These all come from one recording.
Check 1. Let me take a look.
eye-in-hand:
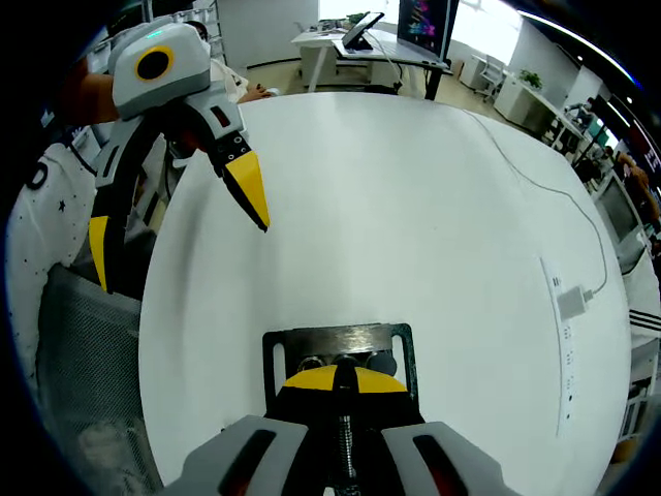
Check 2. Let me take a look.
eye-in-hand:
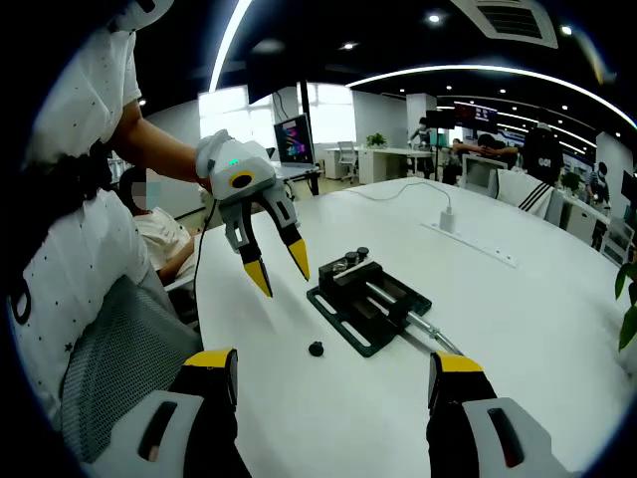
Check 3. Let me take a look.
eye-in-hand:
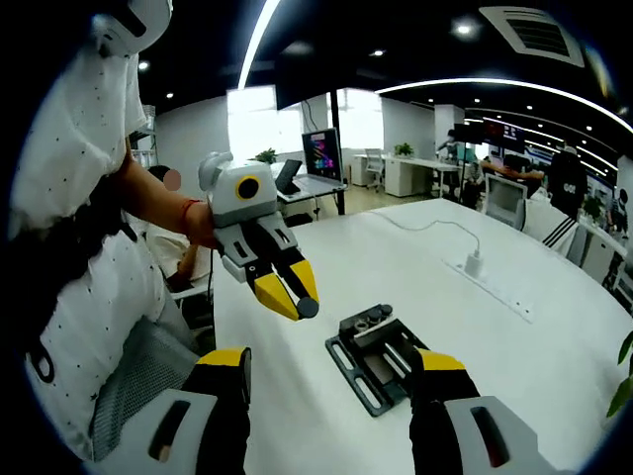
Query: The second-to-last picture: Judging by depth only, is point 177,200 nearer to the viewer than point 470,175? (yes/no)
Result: No.
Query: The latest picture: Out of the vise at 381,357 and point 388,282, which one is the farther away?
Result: Of the vise at 381,357 and point 388,282, the one farther from the camera is point 388,282.
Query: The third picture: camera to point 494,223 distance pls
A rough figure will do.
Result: Looking through the camera, point 494,223 is about 76 centimetres away.
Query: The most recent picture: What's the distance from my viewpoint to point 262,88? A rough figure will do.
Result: The z-distance from the camera to point 262,88 is 328 centimetres.
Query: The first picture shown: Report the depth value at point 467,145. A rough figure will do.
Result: From the look of it, point 467,145 is 33 centimetres from the camera.
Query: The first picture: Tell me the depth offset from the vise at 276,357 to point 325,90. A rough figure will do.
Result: Along the optical axis, point 325,90 lies beyond the vise at 276,357 by 177 centimetres.
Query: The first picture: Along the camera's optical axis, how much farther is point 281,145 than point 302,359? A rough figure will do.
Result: The depth of point 281,145 minus the depth of point 302,359 comes out to 16 centimetres.
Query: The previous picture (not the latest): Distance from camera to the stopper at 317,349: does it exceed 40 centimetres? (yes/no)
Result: No.
